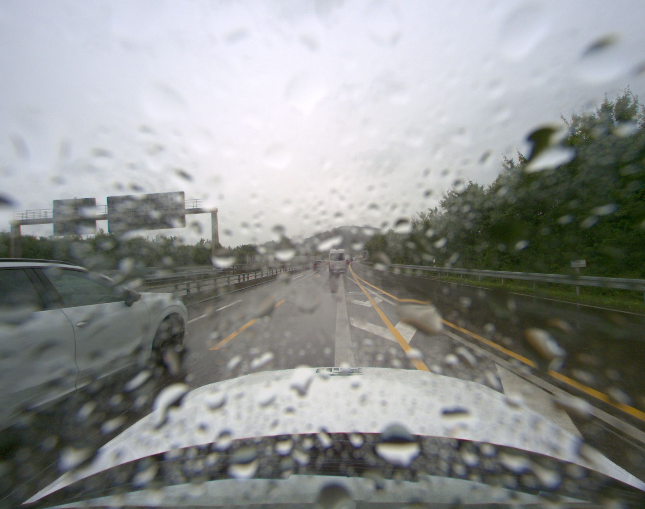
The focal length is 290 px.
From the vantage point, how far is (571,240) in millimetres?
13067

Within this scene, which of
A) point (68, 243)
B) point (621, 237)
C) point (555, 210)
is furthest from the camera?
point (68, 243)

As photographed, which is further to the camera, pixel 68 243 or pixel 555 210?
pixel 68 243

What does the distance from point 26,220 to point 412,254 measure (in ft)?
151

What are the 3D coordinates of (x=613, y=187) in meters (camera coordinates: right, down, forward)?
(12.75, -2.88, 11.91)

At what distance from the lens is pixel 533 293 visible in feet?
36.8

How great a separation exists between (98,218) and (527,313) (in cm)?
4207

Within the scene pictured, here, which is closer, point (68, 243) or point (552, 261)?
point (552, 261)

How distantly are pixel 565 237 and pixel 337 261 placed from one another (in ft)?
64.4

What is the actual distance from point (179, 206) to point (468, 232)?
1226 inches

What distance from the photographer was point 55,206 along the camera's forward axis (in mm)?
35322

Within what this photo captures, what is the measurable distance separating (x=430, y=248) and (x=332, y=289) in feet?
38.5

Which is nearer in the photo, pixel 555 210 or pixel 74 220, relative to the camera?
pixel 555 210

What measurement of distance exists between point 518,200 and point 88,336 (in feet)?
60.8

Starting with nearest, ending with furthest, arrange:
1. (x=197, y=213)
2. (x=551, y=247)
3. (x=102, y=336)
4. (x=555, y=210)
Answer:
(x=102, y=336) < (x=555, y=210) < (x=551, y=247) < (x=197, y=213)

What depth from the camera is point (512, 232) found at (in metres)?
17.0

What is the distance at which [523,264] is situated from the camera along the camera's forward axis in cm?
1678

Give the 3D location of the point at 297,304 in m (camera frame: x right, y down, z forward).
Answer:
(-0.81, 1.70, 9.77)

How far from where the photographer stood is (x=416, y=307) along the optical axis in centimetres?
861

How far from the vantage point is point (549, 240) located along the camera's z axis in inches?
576

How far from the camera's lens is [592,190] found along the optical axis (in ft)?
41.8

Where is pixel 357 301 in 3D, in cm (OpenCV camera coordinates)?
(128, 168, 1015)

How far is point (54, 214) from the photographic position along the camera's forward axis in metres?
35.3
